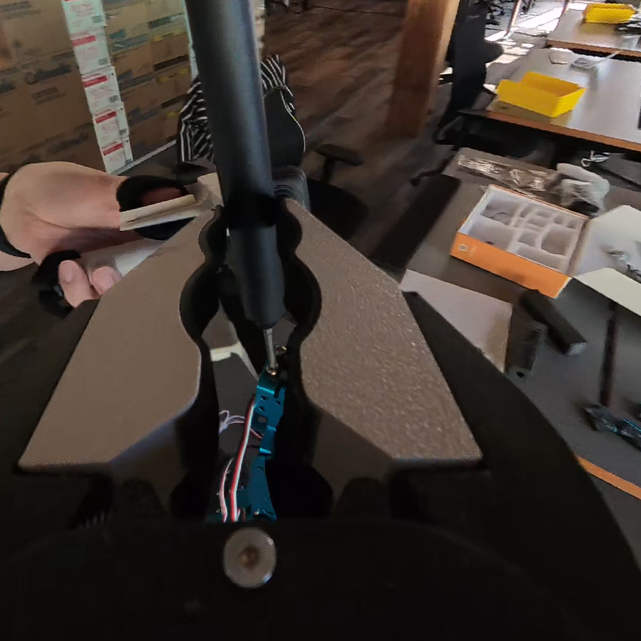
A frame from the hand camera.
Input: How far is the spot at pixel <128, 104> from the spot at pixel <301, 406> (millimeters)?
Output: about 3246 millimeters
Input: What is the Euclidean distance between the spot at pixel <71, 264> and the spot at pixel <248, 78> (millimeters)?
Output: about 187 millimeters
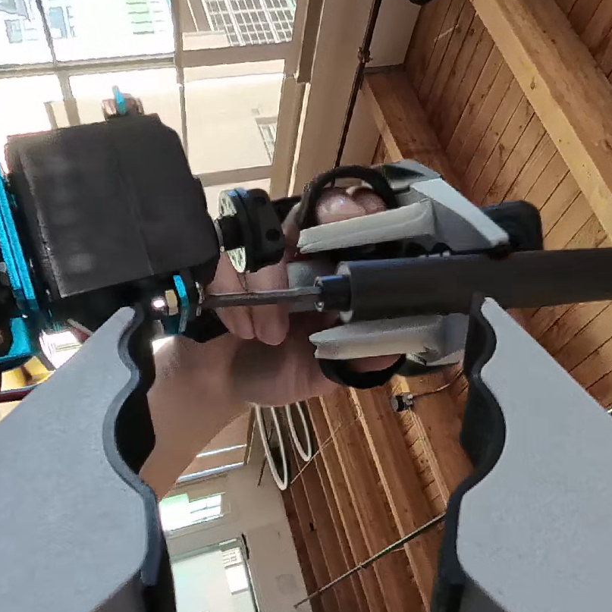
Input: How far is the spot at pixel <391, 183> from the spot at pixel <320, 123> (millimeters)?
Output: about 4610 millimeters
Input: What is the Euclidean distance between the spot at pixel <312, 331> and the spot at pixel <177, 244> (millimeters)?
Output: about 132 millimeters
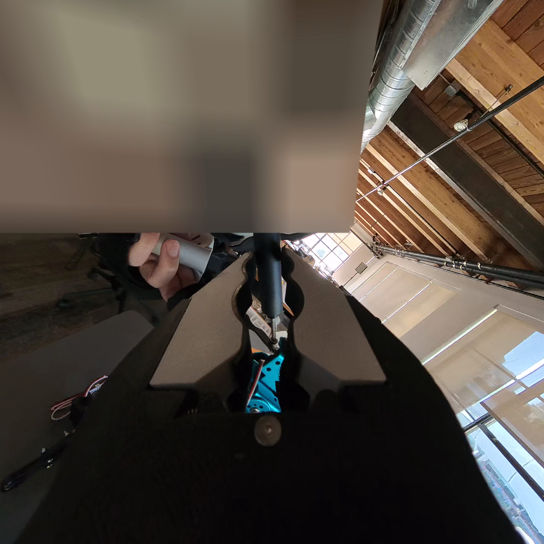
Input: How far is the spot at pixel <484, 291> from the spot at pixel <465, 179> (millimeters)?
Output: about 2804 millimeters
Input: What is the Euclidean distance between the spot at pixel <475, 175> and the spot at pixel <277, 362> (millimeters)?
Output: about 3770 millimeters
